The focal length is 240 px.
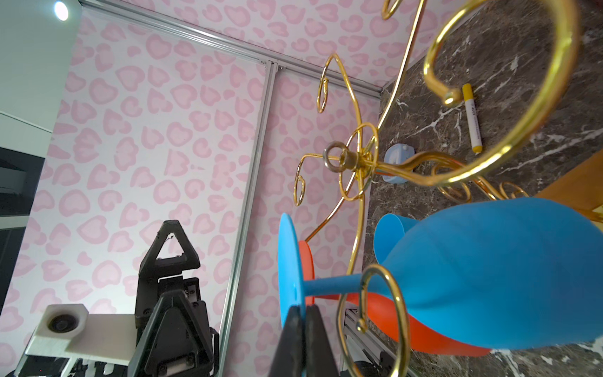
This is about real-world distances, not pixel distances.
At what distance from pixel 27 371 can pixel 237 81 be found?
2.446ft

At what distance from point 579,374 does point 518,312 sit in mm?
299

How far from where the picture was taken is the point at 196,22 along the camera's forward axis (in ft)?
2.331

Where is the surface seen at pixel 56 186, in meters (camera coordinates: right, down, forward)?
(-0.670, -0.005, 0.644)

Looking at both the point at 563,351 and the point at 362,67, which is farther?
the point at 362,67

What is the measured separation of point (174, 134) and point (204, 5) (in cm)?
34.9

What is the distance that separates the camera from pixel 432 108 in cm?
56.3

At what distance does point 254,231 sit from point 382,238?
17.79 inches

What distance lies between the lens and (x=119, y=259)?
2.191 ft

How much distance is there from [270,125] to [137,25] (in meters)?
0.486

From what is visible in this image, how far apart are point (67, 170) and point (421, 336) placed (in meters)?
0.890

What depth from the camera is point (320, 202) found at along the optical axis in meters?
0.816

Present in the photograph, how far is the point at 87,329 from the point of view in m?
0.228

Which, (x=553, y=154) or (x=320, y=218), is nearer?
(x=553, y=154)

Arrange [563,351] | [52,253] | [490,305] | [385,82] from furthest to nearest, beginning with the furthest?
[385,82], [52,253], [563,351], [490,305]

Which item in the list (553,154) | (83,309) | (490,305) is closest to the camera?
(490,305)

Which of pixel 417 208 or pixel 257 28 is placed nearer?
pixel 417 208

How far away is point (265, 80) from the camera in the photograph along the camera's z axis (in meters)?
0.773

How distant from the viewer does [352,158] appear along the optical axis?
17.3 centimetres

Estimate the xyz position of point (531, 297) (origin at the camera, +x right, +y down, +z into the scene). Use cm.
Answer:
(10.9, 4.8, 11.2)

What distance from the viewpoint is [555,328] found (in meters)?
0.115

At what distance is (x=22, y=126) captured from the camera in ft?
5.988

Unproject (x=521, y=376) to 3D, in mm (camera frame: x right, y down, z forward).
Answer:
(295, 236, 319)
